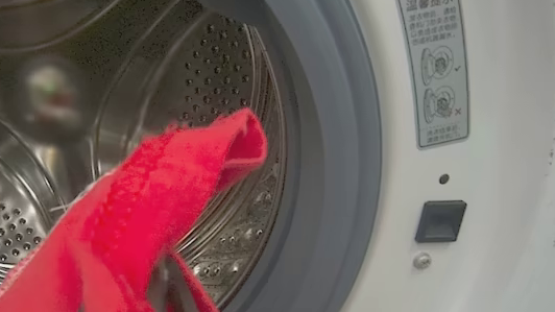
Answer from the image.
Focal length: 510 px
Let me know whether the spot at pixel (455, 249) is farther from the camera than 600 millimeters.
=> no
Is distance camera to the spot at pixel (409, 264) smaller than 170 millimeters?
=> no
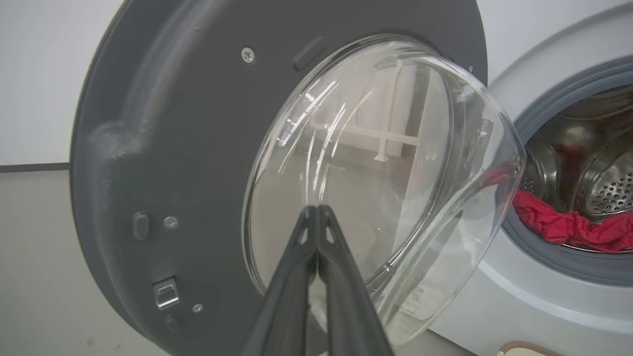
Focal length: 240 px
Let me know whether the spot at pixel (518, 44) is farther from the camera than 870 millimeters.
=> no
Is distance camera to the spot at pixel (523, 125) smaller than 250 millimeters?
=> no
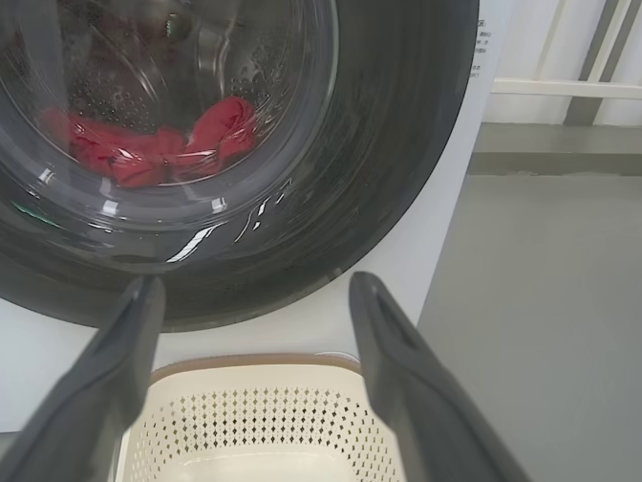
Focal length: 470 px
Let me know whether the spot at pixel (623, 405) is farther from the camera than 330 millimeters.
=> yes
Is distance camera to the spot at pixel (192, 189) smaller than 800 millimeters?
=> yes
